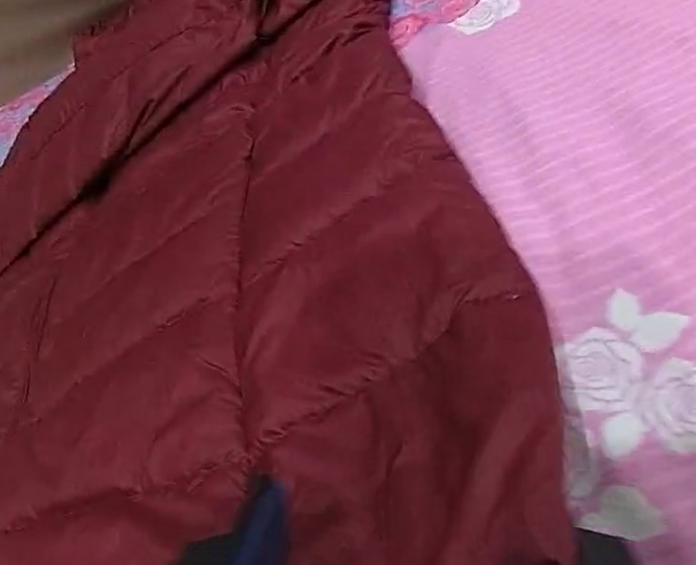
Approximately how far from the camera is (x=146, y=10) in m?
0.525

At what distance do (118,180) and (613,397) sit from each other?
349 millimetres

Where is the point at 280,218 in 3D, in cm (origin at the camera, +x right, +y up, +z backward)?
(-2.4, 2.3, -21.4)

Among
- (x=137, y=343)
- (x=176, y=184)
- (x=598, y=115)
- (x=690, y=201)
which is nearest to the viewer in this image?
(x=690, y=201)

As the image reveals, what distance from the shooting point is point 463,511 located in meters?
0.099

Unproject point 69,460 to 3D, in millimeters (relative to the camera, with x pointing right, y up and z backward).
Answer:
(-106, -64, -199)

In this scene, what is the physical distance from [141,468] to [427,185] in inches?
4.85

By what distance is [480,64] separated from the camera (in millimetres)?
229

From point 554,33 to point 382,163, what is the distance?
97 mm

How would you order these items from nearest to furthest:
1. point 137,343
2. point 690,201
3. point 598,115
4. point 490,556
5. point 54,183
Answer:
point 490,556 < point 690,201 < point 598,115 < point 137,343 < point 54,183

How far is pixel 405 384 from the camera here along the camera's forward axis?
13.6 cm

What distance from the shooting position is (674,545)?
95mm

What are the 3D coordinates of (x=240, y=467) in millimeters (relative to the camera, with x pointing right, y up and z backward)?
(-28, -47, -146)

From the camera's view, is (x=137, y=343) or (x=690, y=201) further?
(x=137, y=343)

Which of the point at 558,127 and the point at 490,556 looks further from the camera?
the point at 558,127

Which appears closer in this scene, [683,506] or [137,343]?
[683,506]

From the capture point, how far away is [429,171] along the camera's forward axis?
0.593 feet

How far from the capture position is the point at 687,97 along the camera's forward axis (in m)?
0.157

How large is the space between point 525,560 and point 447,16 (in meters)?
0.257

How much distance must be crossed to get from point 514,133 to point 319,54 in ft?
0.455

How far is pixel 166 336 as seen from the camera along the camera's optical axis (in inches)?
8.23

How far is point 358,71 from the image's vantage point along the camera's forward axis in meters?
0.254

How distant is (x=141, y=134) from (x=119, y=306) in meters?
0.175
